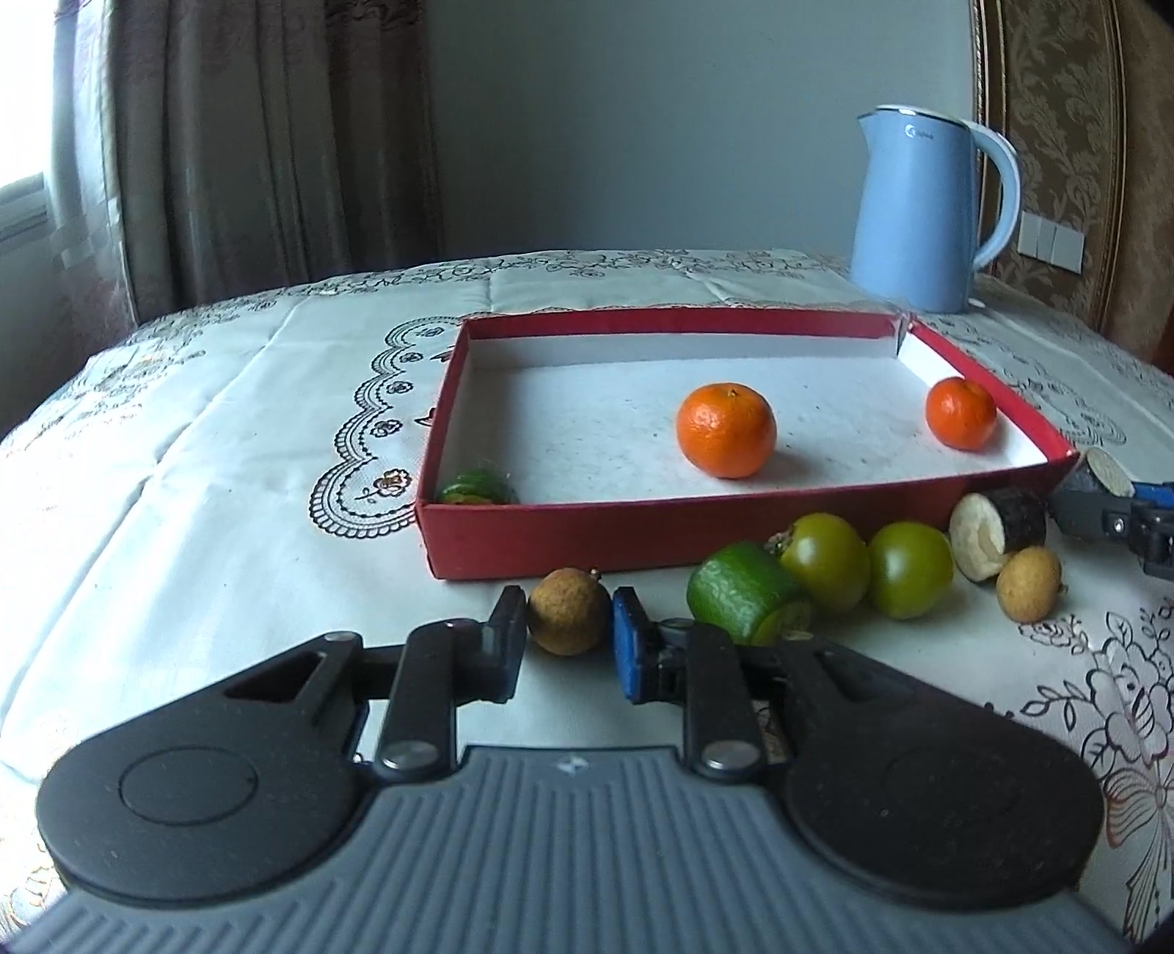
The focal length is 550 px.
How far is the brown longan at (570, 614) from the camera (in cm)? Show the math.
Physical size ≈ 2.6 cm
Opposite edges: (570, 567), (570, 657)
Apparent size = 657 - 567 = 90 px
Depth = focal length · physical size / apparent size = 550 · 2.6 / 90 = 15.9 cm
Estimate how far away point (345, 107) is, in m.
0.92
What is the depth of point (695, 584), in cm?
15.7
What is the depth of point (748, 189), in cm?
106.1
